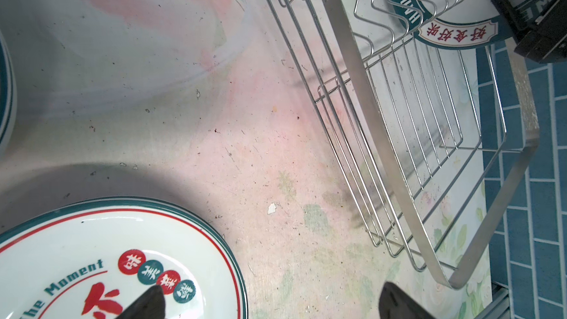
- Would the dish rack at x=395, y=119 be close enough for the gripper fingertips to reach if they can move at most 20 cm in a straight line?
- no
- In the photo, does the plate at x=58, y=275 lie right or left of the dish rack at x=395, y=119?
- left
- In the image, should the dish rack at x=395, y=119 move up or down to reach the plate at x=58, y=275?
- down
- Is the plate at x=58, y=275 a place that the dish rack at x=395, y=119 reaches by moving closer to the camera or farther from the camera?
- closer
